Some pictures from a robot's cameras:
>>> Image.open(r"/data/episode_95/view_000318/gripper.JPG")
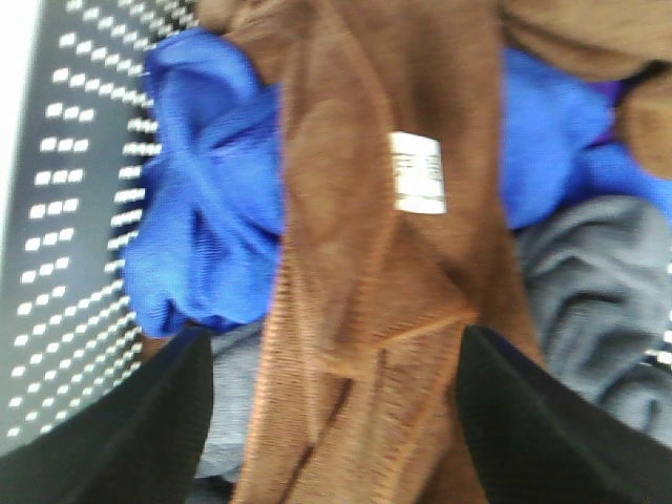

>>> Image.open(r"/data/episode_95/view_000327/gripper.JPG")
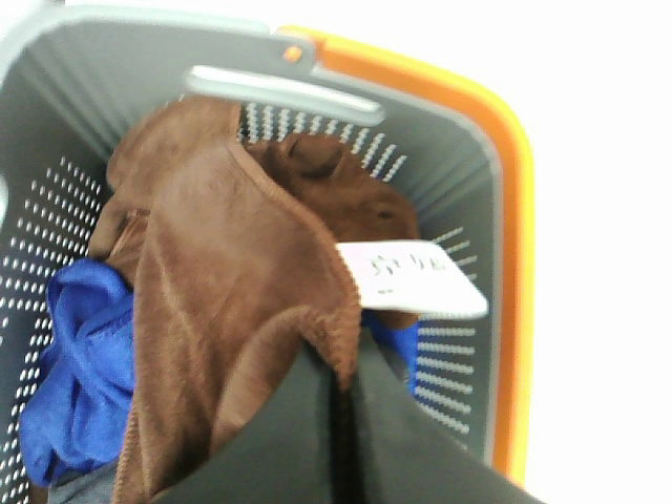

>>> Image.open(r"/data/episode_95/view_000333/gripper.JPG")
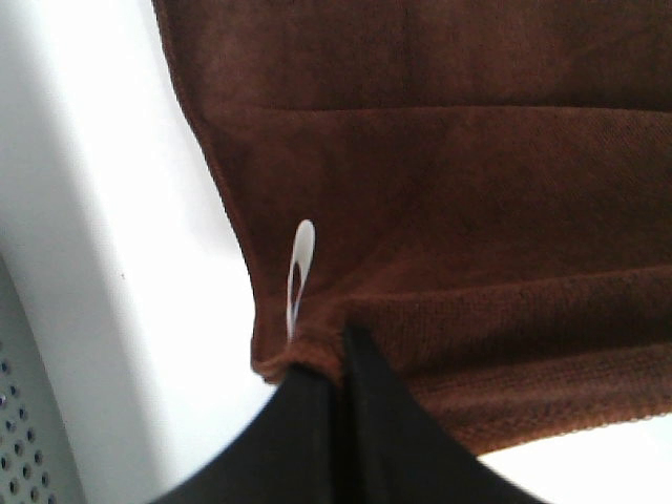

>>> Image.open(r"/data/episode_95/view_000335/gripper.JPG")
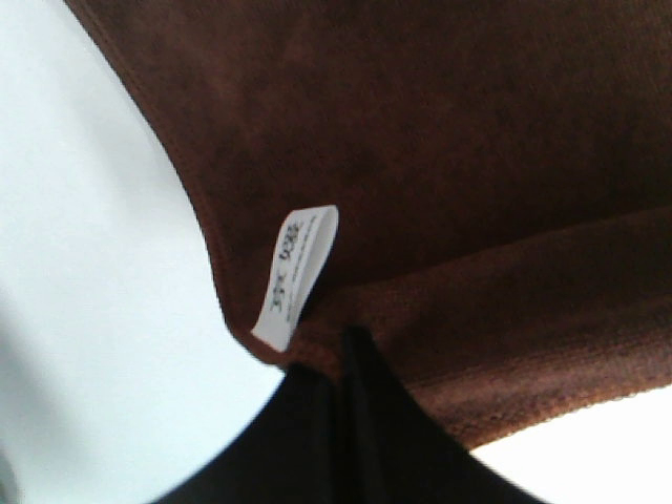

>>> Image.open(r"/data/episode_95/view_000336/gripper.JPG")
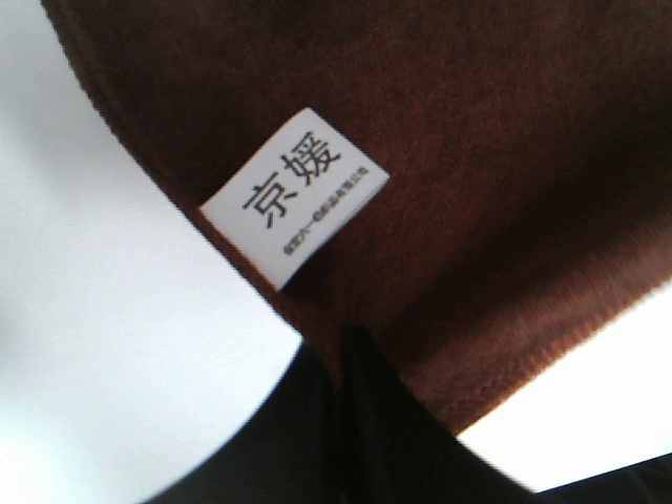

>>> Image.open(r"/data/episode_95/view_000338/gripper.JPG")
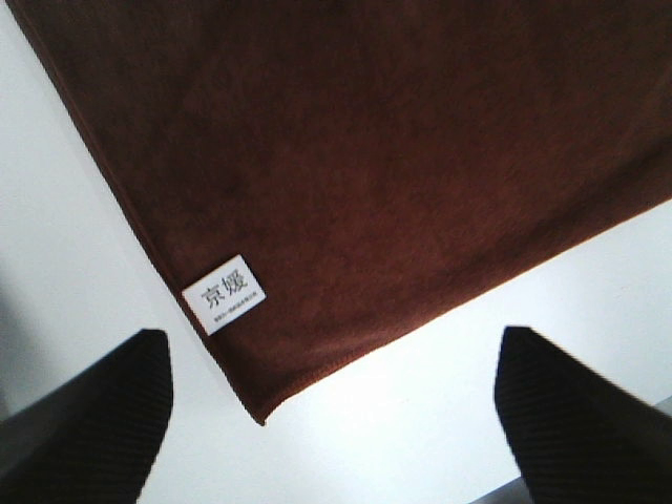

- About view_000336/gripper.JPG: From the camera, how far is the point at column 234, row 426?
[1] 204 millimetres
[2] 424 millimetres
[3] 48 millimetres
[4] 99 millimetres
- 1
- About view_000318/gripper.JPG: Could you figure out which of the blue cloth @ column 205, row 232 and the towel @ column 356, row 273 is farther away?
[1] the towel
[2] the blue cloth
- 2
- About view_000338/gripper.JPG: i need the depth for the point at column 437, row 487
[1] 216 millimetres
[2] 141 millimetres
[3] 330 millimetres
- 3
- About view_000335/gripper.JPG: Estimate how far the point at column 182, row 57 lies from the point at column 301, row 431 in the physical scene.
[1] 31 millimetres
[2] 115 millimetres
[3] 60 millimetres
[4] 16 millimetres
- 2
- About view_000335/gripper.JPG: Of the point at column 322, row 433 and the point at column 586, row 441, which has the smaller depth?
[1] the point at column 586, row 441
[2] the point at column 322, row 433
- 2
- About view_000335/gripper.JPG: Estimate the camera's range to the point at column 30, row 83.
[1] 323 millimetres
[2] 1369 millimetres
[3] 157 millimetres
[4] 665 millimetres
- 3
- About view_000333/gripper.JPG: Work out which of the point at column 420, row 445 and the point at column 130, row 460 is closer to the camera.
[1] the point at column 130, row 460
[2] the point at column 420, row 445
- 2
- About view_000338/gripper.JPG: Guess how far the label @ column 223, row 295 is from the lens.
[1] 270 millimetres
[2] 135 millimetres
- 1
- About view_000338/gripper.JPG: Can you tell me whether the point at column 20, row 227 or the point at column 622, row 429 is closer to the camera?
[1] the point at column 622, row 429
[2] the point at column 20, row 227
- 1
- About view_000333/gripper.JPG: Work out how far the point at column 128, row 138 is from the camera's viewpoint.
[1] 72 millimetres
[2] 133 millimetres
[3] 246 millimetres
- 3
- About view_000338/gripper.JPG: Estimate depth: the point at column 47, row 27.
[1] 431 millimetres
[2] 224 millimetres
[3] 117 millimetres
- 2
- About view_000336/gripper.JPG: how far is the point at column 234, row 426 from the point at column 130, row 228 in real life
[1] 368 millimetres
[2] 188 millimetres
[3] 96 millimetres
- 3
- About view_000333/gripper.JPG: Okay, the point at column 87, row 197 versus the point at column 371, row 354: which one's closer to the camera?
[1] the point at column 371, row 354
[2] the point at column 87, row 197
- 1
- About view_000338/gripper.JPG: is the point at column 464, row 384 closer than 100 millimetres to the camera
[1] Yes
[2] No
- 2
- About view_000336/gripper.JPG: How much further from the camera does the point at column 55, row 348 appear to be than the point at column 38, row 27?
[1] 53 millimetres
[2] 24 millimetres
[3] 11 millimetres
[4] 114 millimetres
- 1
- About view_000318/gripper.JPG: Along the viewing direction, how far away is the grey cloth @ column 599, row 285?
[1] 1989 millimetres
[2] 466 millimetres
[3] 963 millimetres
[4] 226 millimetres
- 4
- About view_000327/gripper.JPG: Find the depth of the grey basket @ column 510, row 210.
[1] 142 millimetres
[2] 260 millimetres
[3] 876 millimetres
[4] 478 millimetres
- 2
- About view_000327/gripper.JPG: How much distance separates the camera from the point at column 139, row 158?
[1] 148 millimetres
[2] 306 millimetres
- 2
